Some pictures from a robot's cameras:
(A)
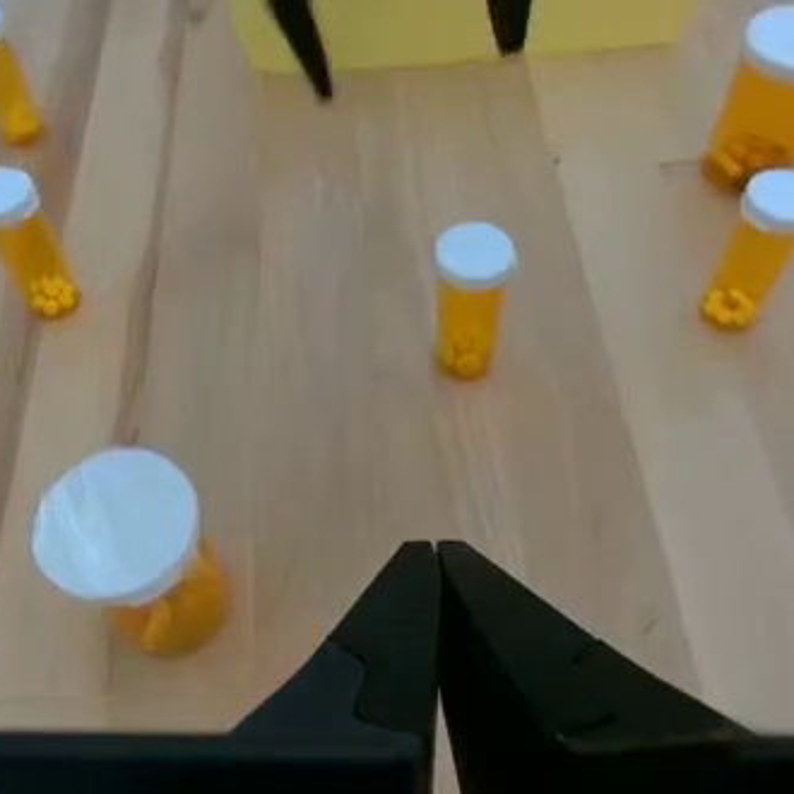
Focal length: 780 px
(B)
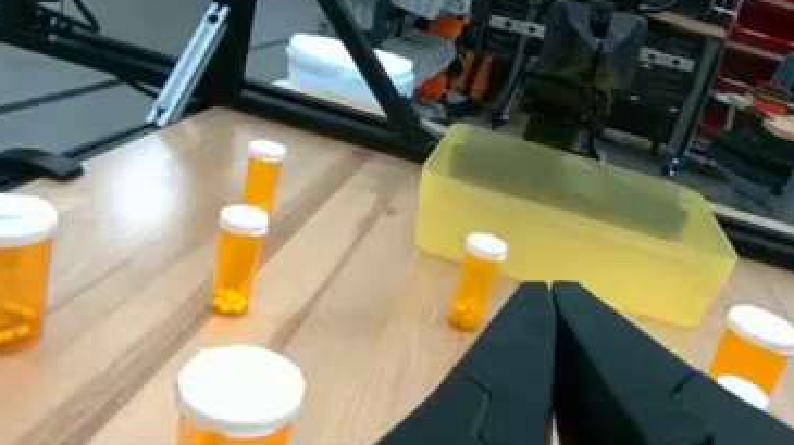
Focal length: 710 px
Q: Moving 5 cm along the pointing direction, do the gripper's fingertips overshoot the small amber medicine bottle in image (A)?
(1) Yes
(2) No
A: 2
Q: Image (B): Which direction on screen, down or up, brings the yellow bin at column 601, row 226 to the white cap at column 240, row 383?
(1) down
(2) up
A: 1
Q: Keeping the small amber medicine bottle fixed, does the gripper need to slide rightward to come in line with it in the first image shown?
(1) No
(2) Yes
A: 1
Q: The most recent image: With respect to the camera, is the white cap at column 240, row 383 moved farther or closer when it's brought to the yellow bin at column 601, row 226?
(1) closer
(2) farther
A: 2
